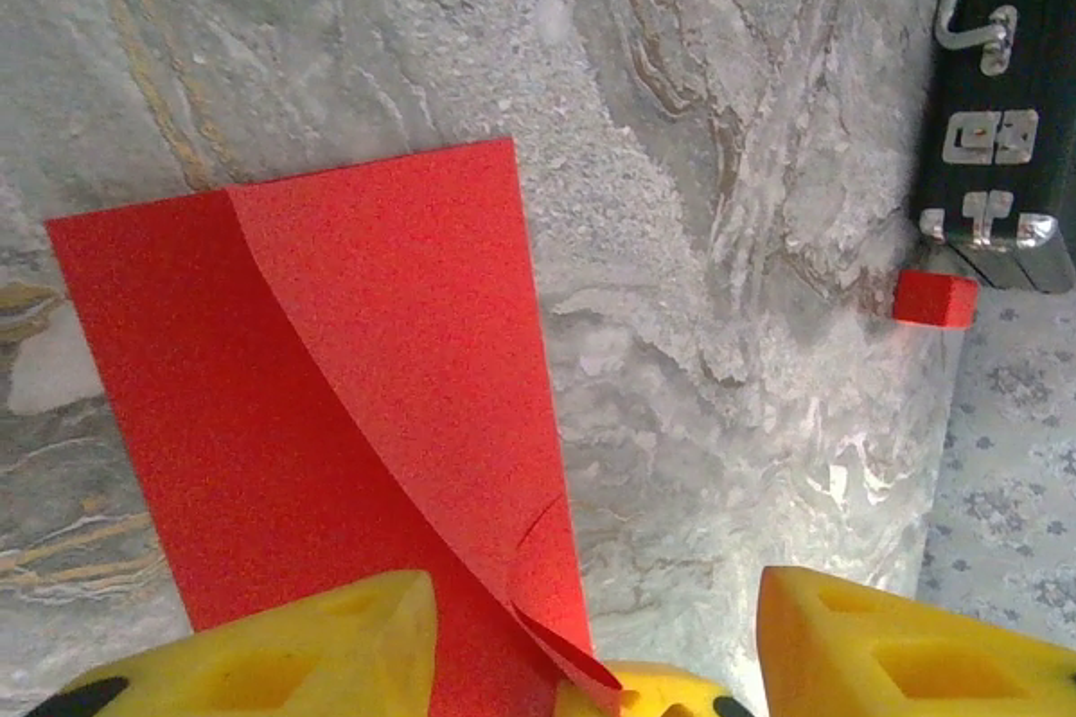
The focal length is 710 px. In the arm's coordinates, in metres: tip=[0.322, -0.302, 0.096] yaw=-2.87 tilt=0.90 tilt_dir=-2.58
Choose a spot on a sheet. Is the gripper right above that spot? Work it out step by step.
Sheet: at (306, 432)
Spot straight below the gripper: (299, 463)
Error right in the picture ≈ 0.002 m
Error up in the picture ≈ 0.007 m
Picture right, in the arm's axes = (cos(yaw), sin(yaw)) = (cos(-2.87), sin(-2.87)) = (-0.963, -0.268)
Picture up, in the arm's axes = (-sin(yaw), cos(yaw)) = (0.268, -0.963)
Move = error right × picture right + error up × picture up = 0.002 × (-0.963, -0.268) + 0.007 × (0.268, -0.963) = (0.000, -0.007) m
Goal = tip + move = (0.322, -0.302) + (0.000, -0.007) = (0.322, -0.309) m
Length of the move = √(0.000² + (-0.007)²) = 0.007 m
Lined up (within 0.02 m)? 0.007 < 0.02, so yes
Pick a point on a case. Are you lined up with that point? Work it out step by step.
Case: at (1051, 72)
Spot straight below the gripper: (299, 463)
Error right in the picture ≈ 0.369 m
Error up in the picture ≈ 0.109 m
Picture right, in the arm's axes = (cos(yaw), sin(yaw)) = (cos(-2.87), sin(-2.87)) = (-0.963, -0.268)
Picture up, in the arm's axes = (-sin(yaw), cos(yaw)) = (0.268, -0.963)
Move = error right × picture right + error up × picture up = 0.369 × (-0.963, -0.268) + 0.109 × (0.268, -0.963) = (-0.326, -0.204) m
Goal = tip + move = (0.322, -0.302) + (-0.326, -0.204) = (-0.004, -0.506) m
Length of the move = √((-0.326)² + (-0.204)²) = 0.385 m
Lined up (within 0.02 m)? 0.385 ≥ 0.02, so no
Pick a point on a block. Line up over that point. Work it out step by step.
Block: at (934, 297)
Spot straight below the gripper: (299, 463)
Error right in the picture ≈ 0.364 m
Error up in the picture ≈ -0.008 m (measured parallel to the ground, though from here the point appears above the landing spot)
Picture right, in the arm's axes = (cos(yaw), sin(yaw)) = (cos(-2.87), sin(-2.87)) = (-0.963, -0.268)
Picture up, in the arm's axes = (-sin(yaw), cos(yaw)) = (0.268, -0.963)
Move = error right × picture right + error up × picture up = 0.364 × (-0.963, -0.268) + (-0.008) × (0.268, -0.963) = (-0.353, -0.090) m
Goal = tip + move = (0.322, -0.302) + (-0.353, -0.090) = (-0.031, -0.392) m
Length of the move = √((-0.353)² + (-0.090)²) = 0.364 m
Lined up already (within 0.02 m)? 0.364 ≥ 0.02, so no
